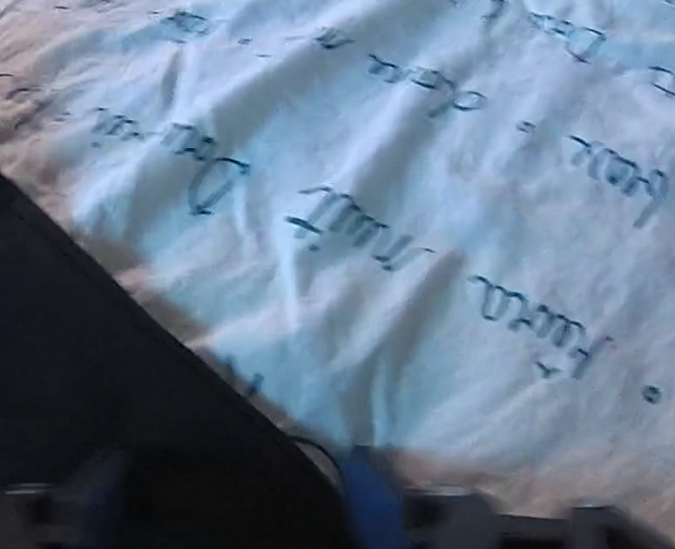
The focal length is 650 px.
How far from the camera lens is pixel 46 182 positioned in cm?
21.1

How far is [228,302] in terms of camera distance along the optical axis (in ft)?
0.58

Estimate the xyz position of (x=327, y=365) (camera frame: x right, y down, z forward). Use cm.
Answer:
(-0.3, 2.3, 16.4)

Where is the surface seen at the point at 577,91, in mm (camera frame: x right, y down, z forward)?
(88, -66, 217)

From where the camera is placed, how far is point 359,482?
115 millimetres

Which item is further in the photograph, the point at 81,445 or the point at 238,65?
the point at 238,65

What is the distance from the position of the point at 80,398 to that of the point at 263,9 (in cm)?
18.4

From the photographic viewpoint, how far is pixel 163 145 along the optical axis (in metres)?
0.21

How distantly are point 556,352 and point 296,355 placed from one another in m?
0.07

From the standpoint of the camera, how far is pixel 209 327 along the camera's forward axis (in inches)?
6.80

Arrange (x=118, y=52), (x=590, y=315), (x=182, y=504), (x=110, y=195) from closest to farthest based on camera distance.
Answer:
(x=182, y=504) → (x=590, y=315) → (x=110, y=195) → (x=118, y=52)

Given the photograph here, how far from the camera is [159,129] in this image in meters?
0.22

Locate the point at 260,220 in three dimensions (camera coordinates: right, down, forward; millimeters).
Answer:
(-23, -16, 193)

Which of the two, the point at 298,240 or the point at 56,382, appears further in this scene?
the point at 298,240

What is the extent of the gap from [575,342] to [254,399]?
3.34 inches

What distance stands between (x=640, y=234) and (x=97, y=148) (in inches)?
7.21

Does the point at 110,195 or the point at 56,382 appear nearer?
the point at 56,382

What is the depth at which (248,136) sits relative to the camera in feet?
0.70

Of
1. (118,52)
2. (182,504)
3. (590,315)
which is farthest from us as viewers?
(118,52)

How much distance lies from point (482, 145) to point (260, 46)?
0.10 metres

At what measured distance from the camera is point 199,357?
0.16 meters

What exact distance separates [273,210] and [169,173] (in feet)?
0.13

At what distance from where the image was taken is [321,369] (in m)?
0.16
